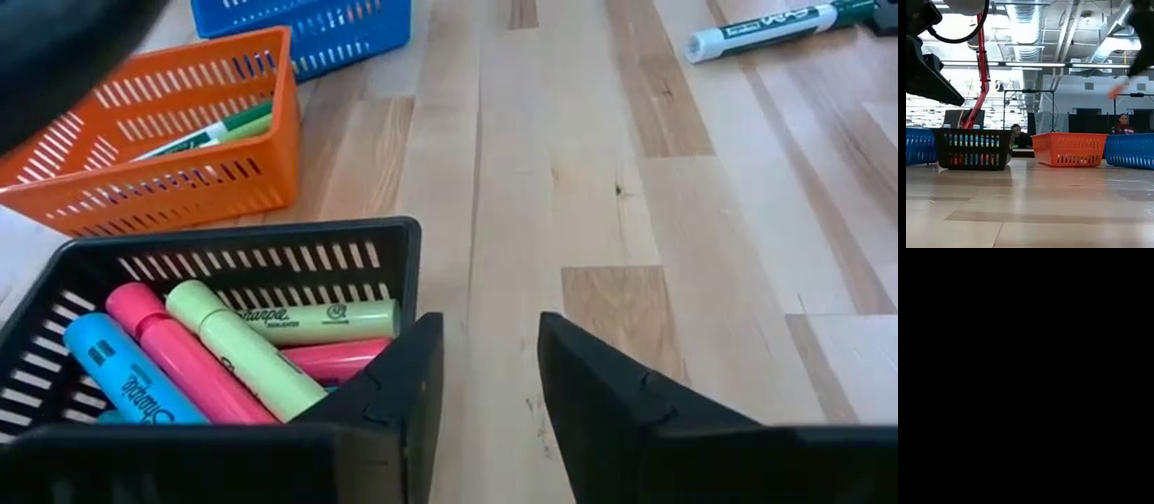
<question>How big is the gap between the gripper tips and the black tray at (x=212, y=252)?</question>
<answer>roughly 13.1 cm</answer>
<question>tool tip to the orange tray at (x=156, y=133), in tool frame</question>
<answer>21.4 cm left, 2.9 cm up, 22.2 cm forward</answer>
